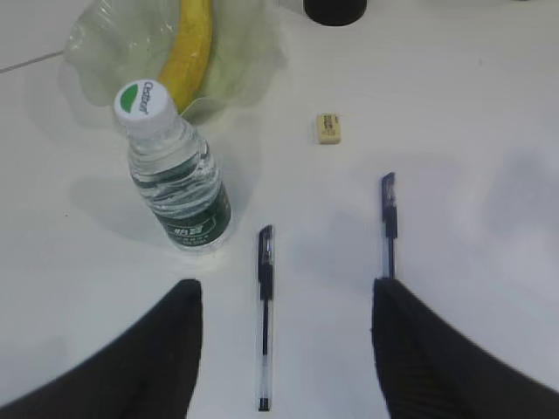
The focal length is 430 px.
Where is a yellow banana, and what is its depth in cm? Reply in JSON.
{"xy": [188, 48], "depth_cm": 46.4}
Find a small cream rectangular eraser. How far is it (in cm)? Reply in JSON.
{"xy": [327, 127], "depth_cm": 44.2}
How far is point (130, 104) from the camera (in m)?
0.247
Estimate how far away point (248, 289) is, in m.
0.373
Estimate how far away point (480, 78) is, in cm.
48.3
